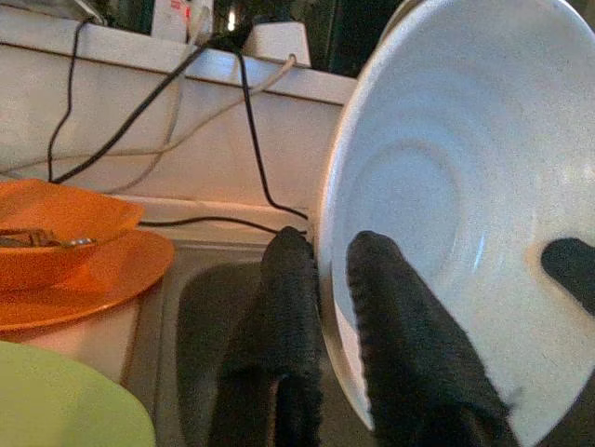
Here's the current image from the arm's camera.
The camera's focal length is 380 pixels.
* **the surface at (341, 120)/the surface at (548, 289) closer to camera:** The surface at (341, 120).
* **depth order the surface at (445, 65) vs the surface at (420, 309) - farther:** The surface at (445, 65).
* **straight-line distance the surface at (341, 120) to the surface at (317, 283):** 4 cm.
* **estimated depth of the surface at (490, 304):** 18 cm.
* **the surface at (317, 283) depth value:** 9 cm.
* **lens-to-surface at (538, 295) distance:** 17 cm.
